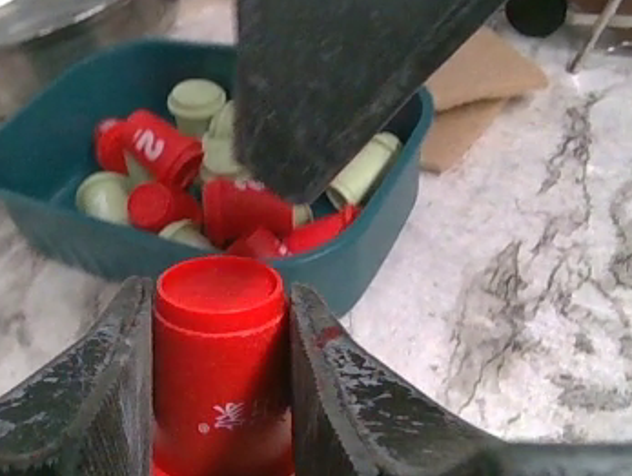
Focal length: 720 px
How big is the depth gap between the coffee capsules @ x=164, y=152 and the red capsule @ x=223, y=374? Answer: 251 millimeters
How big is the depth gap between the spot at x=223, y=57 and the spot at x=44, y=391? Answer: 355 millimeters
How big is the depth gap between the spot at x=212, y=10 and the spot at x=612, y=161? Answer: 210 millimeters
